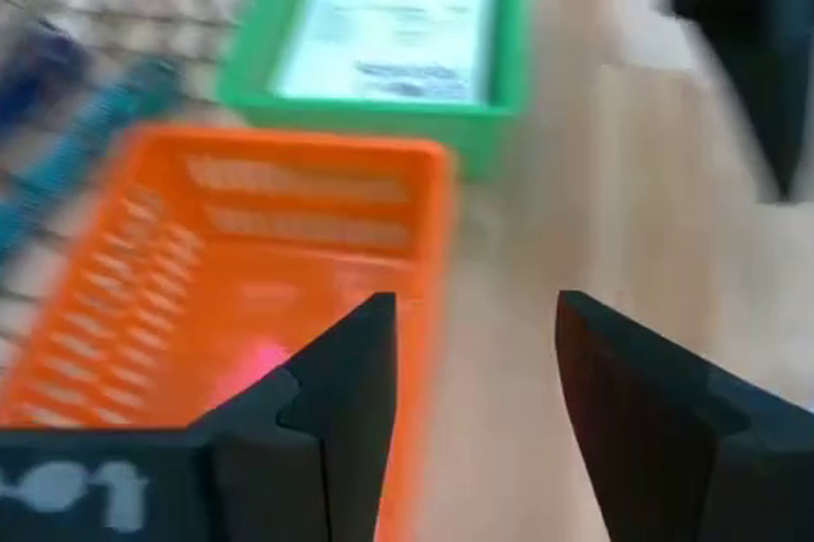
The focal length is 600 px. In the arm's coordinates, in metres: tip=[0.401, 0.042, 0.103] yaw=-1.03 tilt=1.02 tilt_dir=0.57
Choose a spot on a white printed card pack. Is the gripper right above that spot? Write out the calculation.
White printed card pack: at (385, 13)
Going straight down, the gripper lands at: (477, 479)
Gap right in the image: about -0.033 m
Gap up in the image: about 0.183 m
Image right, in the arm's axes = (cos(yaw), sin(yaw)) = (cos(-1.03), sin(-1.03)) = (0.515, -0.857)
Image up, in the arm's axes = (-sin(yaw), cos(yaw)) = (0.857, 0.515)
Move = gap right * image right + gap up * image up = -0.033 * (0.515, -0.857) + 0.183 * (0.857, 0.515) = (0.140, 0.123) m
Target = tip + move = (0.401, 0.042) + (0.140, 0.123) = (0.541, 0.165) m
Distance to move = sqrt(0.140^2 + 0.123^2) = 0.186 m
Lined up (within 0.02 m)? 0.186 >= 0.02, so no
